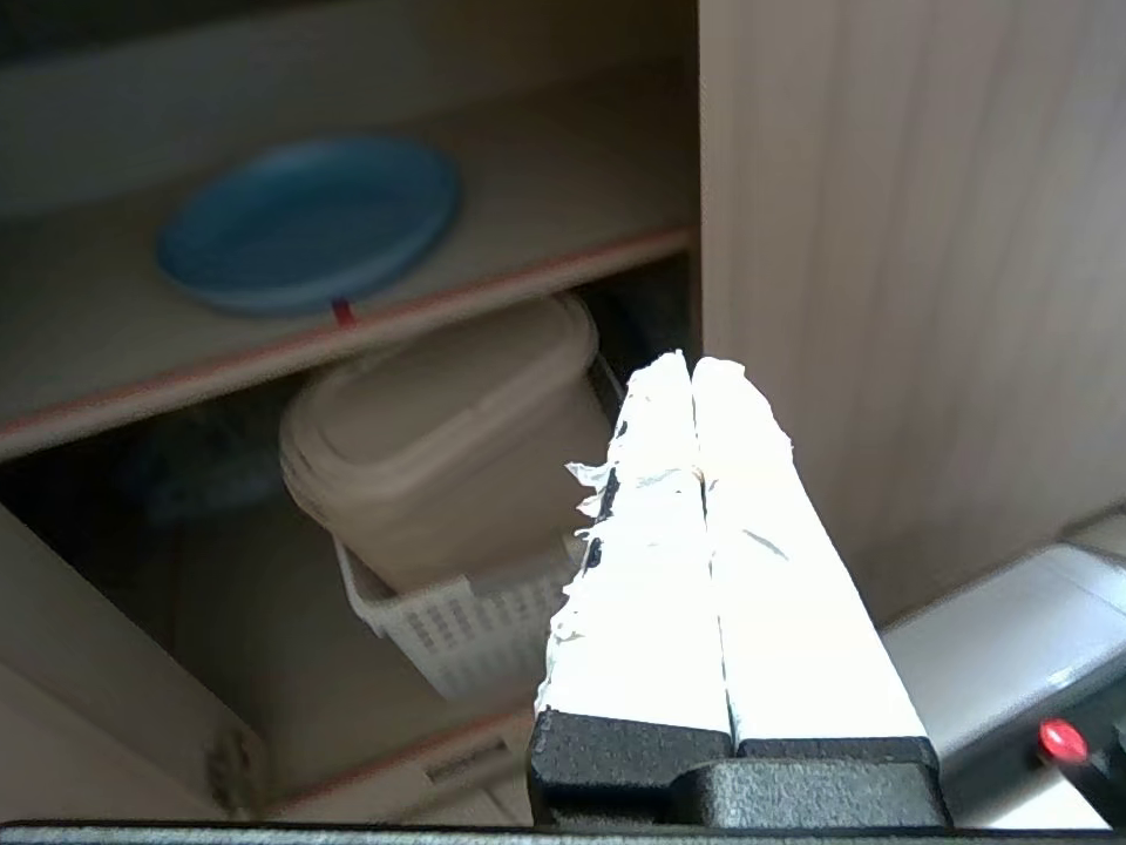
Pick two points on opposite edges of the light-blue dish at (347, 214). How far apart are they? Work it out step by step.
Physical span ≈ 19.4 cm
Edge pixels: (162, 270), (458, 181)
Span in the image = √((458 - 162)² + (270 - 181)²) = 309 px
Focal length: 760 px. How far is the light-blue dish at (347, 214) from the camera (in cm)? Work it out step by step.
Distance from the camera = focal length · physical span / span in the image = 760 · 19.4 / 309 = 47.7 cm
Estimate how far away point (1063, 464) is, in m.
0.683
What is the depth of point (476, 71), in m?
0.634
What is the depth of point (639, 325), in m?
0.755
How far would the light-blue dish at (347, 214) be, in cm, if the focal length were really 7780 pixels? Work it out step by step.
Distance from the camera = focal length · physical span / span in the image = 7780 · 19.4 / 309 = 488.5 cm
